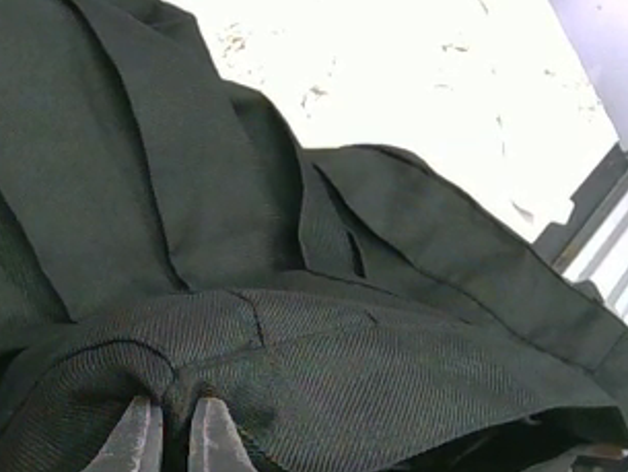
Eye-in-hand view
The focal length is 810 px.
### How much distance separates the camera from point column 589, row 48?
a) 0.719 metres b) 3.117 metres c) 1.497 metres
a) 0.719 metres

### How much distance separates the camera from point column 192, row 188?
a) 0.315 metres b) 0.079 metres c) 0.158 metres d) 0.628 metres
a) 0.315 metres

### Relative to the camera, is point column 58, row 281 farther off than point column 307, row 170?
a) No b) Yes
a) No

### What's the range from the camera to point column 21, row 341?
a) 0.127 metres b) 0.253 metres
b) 0.253 metres

### Tell me the distance from the viewpoint to point column 283, row 429.
a) 0.072 metres b) 0.049 metres c) 0.105 metres d) 0.153 metres
d) 0.153 metres

### Depth to point column 443, row 349, please.
a) 0.186 metres b) 0.116 metres
a) 0.186 metres

### Please determine how far apart point column 283, row 429 and point column 58, row 281 are.
a) 1.015 metres b) 0.275 metres c) 0.529 metres d) 0.143 metres
d) 0.143 metres

### Judging from the image, how far is point column 21, row 341 from point column 307, row 170?
a) 0.328 metres b) 0.152 metres
b) 0.152 metres

